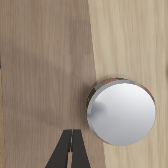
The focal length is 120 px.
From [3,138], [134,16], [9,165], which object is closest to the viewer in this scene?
[134,16]

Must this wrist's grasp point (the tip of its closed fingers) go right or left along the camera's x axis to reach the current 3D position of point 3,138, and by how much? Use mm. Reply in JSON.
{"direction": "left", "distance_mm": 703}

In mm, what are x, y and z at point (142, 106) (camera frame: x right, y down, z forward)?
(68, 26, 147)

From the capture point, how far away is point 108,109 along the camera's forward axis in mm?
146

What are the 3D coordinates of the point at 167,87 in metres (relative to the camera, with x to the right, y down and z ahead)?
(0.120, 0.005, 0.181)

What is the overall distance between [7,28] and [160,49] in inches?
8.29

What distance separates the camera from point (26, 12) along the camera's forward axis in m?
0.161

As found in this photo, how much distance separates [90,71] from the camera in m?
0.175

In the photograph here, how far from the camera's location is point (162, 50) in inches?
6.83

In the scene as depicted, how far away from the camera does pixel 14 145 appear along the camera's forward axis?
18.6 centimetres

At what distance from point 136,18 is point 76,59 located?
0.316 ft

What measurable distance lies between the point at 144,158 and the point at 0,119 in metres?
1.193

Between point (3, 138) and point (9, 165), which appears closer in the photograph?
point (9, 165)

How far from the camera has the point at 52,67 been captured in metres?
0.172

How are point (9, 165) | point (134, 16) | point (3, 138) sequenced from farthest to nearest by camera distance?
point (3, 138) → point (9, 165) → point (134, 16)

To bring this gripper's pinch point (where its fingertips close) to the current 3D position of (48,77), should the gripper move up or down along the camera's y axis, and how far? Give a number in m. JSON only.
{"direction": "up", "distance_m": 0.061}

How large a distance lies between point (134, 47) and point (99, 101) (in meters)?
0.091

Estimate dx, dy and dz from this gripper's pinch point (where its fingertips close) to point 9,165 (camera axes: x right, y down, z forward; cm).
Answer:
(-10.6, 7.8, 5.6)

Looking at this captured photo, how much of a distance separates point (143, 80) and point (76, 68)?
0.098 metres

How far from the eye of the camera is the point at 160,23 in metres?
0.168

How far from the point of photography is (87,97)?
7.07 inches

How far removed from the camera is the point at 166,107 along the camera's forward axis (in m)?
0.185

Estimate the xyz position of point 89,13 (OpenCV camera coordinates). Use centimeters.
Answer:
(0.7, -9.4, 16.4)

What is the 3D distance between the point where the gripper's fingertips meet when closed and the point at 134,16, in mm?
165

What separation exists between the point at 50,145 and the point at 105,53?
160mm
